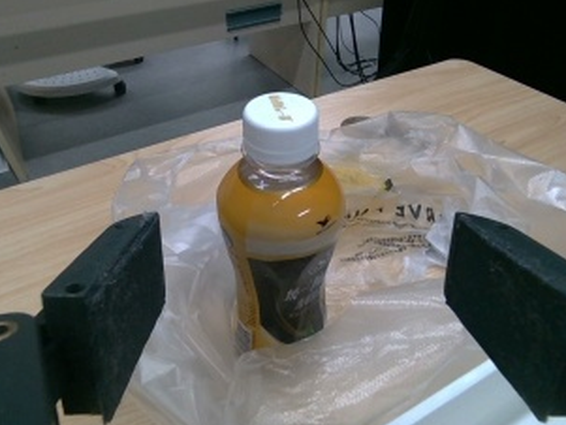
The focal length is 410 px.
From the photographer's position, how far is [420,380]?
165mm

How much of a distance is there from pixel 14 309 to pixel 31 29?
1131 millimetres

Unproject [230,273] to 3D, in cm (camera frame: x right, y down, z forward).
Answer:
(-3.0, 3.4, 22.9)

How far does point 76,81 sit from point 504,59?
5.246ft

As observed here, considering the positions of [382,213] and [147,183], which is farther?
[382,213]

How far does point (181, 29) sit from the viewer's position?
1.32 m

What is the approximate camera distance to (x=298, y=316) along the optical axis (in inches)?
8.50

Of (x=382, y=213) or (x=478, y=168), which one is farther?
(x=382, y=213)

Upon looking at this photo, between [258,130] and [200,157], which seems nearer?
[258,130]

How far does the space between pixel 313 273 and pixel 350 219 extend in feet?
0.48

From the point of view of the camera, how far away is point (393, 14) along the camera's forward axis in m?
1.41

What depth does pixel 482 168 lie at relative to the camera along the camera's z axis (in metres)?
0.30

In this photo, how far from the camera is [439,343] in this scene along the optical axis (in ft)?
0.55

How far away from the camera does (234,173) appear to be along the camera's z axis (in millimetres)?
178

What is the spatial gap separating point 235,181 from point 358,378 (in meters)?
0.09

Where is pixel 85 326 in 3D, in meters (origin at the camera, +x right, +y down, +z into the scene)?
(-0.031, 0.018, 0.063)

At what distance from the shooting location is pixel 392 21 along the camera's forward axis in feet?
4.70
